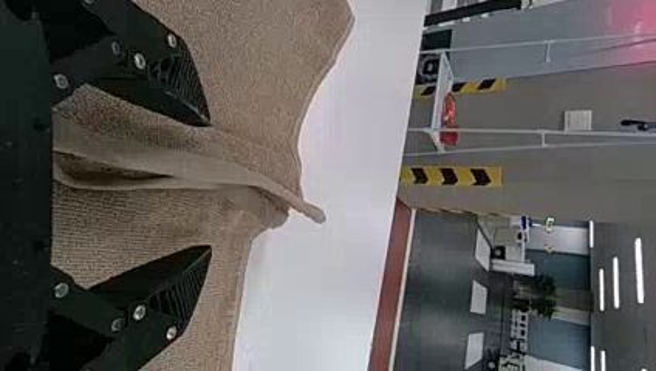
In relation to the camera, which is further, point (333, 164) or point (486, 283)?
point (486, 283)

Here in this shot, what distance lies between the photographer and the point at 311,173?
14.33 inches

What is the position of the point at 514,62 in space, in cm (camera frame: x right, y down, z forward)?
(114.9, -77.1, 211.2)

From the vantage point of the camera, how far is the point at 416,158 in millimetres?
2233

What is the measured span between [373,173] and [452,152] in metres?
1.740

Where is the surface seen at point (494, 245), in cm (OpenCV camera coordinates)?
(383.3, 145.1, 795.1)

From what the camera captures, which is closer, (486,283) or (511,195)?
(511,195)

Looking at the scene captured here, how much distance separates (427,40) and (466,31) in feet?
0.927

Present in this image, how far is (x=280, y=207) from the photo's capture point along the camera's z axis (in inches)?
11.17

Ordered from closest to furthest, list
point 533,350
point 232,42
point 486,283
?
point 232,42
point 486,283
point 533,350

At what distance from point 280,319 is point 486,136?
204.5 centimetres

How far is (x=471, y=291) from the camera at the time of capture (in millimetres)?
6013

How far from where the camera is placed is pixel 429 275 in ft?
12.365

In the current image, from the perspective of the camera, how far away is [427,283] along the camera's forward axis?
3738 mm

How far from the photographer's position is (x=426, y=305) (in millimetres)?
3725

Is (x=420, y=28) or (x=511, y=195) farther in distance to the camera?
(x=511, y=195)

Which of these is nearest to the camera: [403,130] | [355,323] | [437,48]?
[355,323]

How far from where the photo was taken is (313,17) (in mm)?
329

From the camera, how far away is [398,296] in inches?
116.63

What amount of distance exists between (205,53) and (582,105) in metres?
2.233

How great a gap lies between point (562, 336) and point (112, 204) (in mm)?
14660

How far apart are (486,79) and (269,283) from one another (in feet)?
7.621

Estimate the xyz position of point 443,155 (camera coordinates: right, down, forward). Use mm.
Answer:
(704, -184, 2145)
